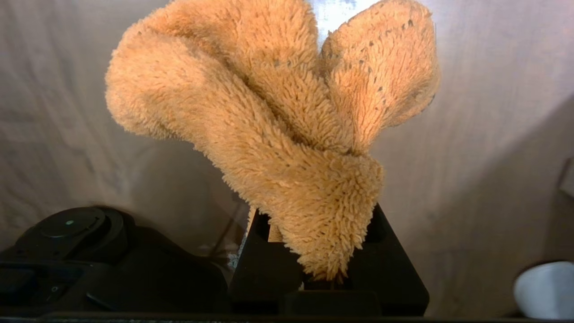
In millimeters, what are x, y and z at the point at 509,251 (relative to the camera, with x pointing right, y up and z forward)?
(413, -167, 535)

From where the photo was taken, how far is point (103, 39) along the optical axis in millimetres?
384

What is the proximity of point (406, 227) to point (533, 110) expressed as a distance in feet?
0.851

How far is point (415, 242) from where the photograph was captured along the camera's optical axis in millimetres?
524

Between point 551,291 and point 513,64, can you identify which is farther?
point 551,291

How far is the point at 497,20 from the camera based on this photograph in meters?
0.366

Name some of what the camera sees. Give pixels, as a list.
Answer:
- cloth (278, 125)

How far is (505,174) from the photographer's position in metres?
0.463

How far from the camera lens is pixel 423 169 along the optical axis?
0.459 meters

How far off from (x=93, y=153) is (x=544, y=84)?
678 mm

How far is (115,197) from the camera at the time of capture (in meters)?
0.491

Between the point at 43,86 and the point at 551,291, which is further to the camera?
the point at 551,291

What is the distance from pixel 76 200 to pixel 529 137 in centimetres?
74.2

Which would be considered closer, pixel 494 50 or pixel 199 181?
pixel 494 50

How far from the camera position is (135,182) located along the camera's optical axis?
47.8 centimetres

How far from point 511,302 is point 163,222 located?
2.338 feet

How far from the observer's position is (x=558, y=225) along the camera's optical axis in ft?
1.671

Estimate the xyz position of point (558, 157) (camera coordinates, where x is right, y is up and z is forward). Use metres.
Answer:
(0.426, 0.008, 0.450)
